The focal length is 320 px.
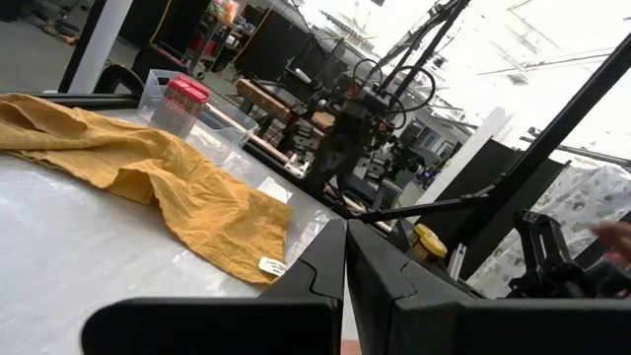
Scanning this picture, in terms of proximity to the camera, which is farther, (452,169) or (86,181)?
(452,169)

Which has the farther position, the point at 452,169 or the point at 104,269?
the point at 452,169

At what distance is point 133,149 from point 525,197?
135.71 inches

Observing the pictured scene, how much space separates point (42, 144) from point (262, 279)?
0.912 feet

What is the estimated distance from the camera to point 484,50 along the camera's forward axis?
13.648 feet

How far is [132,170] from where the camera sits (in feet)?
1.135

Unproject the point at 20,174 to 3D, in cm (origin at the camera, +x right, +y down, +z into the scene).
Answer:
(-28.6, -0.6, 30.4)

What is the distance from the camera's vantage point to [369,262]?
0.241ft

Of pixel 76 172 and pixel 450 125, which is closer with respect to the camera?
pixel 76 172

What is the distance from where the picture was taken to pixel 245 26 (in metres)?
4.168

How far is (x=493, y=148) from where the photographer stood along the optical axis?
357.2cm

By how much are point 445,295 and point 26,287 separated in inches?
11.44

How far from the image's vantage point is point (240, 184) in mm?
540

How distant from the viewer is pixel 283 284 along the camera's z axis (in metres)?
0.063

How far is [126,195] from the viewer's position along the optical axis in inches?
14.26

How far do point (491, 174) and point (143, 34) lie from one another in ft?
13.644

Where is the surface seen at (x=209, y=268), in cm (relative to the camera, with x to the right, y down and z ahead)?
(-11.9, 9.7, 35.1)
